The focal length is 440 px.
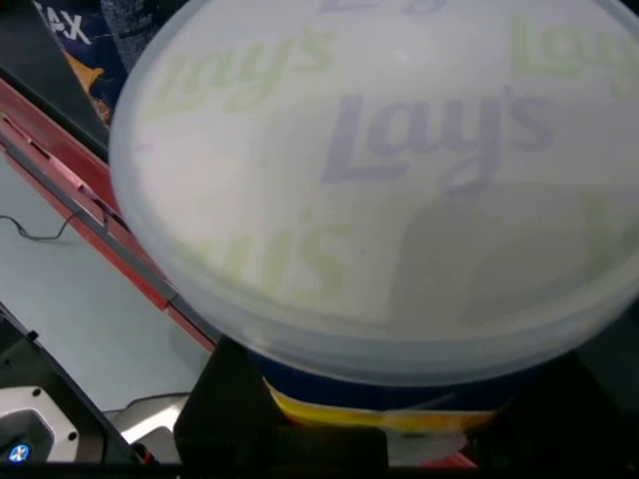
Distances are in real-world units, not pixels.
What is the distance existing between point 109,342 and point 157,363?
0.158 m

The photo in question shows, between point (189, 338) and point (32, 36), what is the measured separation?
86.6 centimetres

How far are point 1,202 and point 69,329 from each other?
535mm

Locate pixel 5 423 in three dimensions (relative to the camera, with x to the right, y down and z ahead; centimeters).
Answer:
(-29.1, 17.2, 42.6)

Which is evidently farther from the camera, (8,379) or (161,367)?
(161,367)

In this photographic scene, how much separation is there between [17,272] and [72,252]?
0.561 ft

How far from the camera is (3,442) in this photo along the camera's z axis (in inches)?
16.55

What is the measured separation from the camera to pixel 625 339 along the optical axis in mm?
273

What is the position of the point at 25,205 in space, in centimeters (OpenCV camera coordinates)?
(-93.6, -10.9, 145.7)

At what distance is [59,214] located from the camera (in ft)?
4.666

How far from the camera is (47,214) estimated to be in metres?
1.430

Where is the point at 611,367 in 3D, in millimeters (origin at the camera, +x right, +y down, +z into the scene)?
(183, 80, 267)

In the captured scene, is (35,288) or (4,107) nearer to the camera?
(4,107)

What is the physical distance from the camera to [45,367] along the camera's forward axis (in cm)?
45.4

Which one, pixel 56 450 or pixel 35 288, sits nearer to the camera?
pixel 56 450

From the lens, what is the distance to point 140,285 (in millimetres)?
1252

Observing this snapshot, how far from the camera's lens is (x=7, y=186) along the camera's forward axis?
1.498 meters

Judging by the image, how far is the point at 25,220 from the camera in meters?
1.435

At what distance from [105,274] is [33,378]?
0.937 meters

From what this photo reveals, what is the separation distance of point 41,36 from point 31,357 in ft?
1.094

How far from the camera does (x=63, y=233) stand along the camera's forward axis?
1.399m
